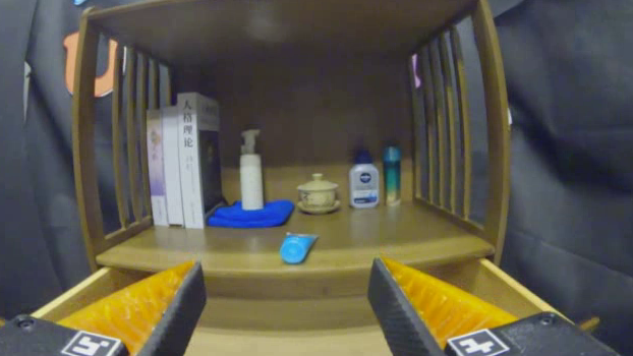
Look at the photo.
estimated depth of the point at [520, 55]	30 inches
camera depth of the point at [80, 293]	11 inches
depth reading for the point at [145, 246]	17 inches
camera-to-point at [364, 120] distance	27 inches
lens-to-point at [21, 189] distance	31 inches
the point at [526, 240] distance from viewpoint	32 inches
